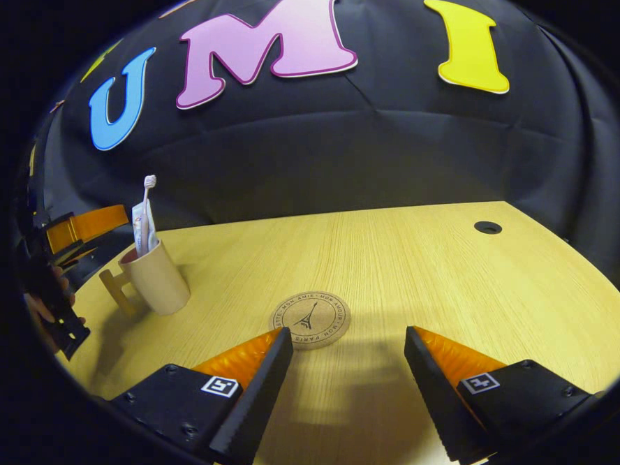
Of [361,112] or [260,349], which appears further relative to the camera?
[361,112]

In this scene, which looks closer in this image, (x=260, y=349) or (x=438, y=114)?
(x=260, y=349)

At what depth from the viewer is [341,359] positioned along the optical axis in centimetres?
16.6

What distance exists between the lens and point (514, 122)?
261mm

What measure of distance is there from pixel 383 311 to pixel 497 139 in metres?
0.450

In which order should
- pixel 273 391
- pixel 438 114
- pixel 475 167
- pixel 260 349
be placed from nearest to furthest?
pixel 273 391
pixel 260 349
pixel 438 114
pixel 475 167

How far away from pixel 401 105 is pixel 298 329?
1.386 ft

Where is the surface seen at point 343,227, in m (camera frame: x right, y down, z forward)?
(0.062, -0.011, 0.416)

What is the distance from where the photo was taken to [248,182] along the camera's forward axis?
46.4cm

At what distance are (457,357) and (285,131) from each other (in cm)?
43.5

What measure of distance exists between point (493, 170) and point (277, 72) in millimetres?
496

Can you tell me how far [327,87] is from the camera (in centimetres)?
31.5

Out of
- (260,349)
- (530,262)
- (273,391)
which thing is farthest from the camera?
(530,262)

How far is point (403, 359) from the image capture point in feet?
0.494

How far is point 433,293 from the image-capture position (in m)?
0.213

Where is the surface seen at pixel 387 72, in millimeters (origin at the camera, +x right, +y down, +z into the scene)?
(119, -319, 279)

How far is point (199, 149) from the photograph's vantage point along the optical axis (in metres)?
0.414

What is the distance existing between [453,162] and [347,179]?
227 mm

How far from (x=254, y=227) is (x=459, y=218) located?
1.406ft

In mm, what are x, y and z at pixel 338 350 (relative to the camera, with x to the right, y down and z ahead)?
(22, 122, 177)

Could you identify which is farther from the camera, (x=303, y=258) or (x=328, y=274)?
(x=303, y=258)

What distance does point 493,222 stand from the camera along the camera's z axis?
312mm

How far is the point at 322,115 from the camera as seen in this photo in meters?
0.352
